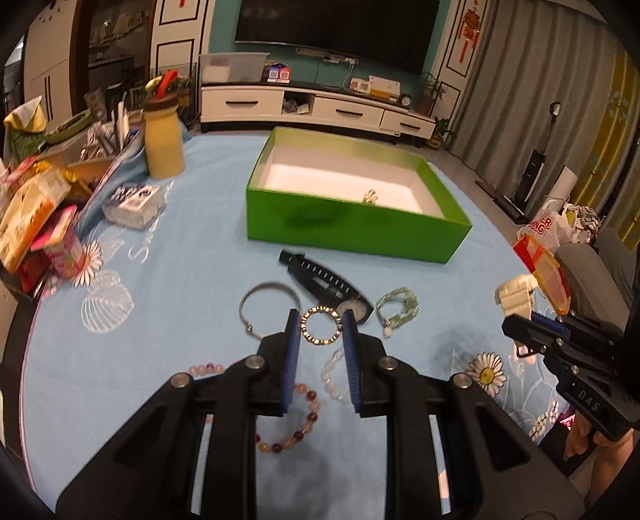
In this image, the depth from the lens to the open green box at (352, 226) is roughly 0.269 m.
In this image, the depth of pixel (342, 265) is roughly 0.284 m.
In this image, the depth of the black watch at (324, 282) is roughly 0.232 m.
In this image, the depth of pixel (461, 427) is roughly 0.046 m.
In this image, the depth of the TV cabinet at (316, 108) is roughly 1.643 m.
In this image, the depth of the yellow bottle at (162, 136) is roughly 0.297 m.
